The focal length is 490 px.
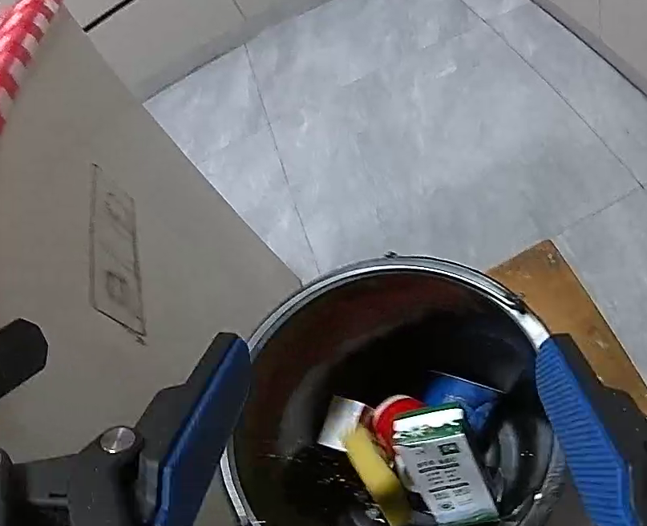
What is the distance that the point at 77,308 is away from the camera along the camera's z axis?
1.240 ft

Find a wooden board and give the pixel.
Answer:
[579,325]

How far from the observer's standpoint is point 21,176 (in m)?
0.36

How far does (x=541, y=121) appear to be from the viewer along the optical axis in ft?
3.72

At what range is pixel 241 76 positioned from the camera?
168.6cm

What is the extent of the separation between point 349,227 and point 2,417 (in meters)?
1.02

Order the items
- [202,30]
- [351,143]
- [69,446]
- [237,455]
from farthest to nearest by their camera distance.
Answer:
[202,30]
[351,143]
[237,455]
[69,446]

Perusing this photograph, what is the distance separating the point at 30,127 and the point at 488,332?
0.44m

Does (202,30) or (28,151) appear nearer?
(28,151)

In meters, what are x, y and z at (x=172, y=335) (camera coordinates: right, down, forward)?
(-0.165, 0.081, 0.518)

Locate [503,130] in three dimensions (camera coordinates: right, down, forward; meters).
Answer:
(0.456, -0.336, 1.167)

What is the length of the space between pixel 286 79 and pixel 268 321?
1.38 meters

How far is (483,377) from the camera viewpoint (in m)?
0.42

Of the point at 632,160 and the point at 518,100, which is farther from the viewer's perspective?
the point at 518,100

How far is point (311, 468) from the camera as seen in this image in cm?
42.0

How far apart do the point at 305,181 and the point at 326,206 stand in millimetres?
115

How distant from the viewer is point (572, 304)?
50.8 cm

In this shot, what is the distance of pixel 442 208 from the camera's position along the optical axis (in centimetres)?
113.6
